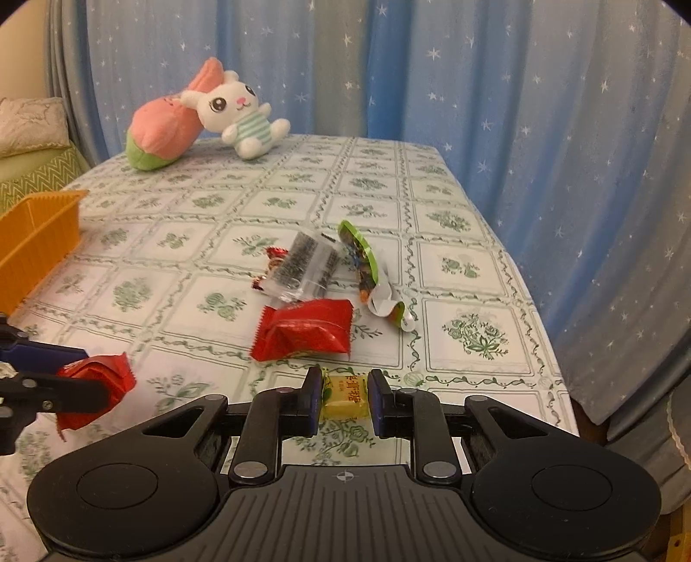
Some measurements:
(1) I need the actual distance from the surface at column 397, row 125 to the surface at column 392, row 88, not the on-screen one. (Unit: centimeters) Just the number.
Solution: 9.5
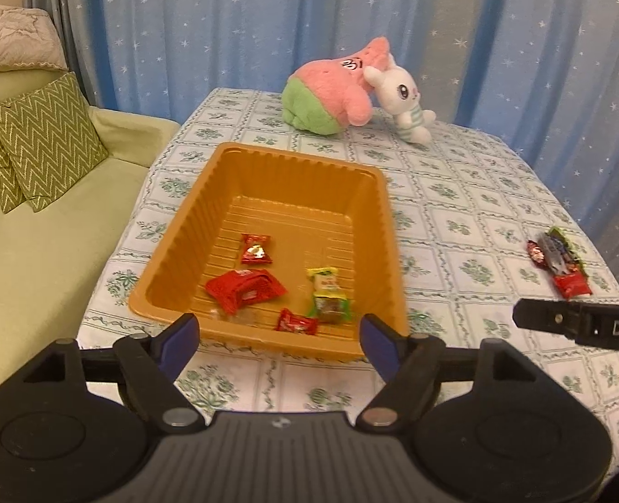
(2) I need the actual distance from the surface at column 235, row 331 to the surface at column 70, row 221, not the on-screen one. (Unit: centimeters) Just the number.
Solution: 87.0
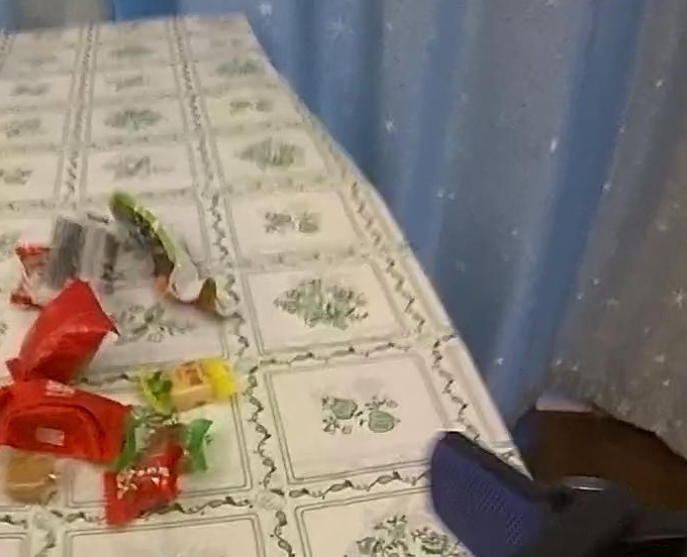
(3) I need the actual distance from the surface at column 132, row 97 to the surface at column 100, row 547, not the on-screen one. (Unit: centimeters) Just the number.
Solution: 47.0
